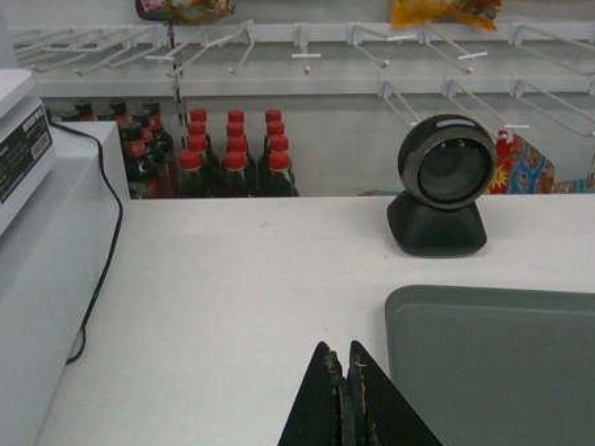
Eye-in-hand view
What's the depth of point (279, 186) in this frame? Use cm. approx. 82.6 centimeters
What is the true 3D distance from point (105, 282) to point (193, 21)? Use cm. approx. 58.3 centimeters
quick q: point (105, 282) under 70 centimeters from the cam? yes
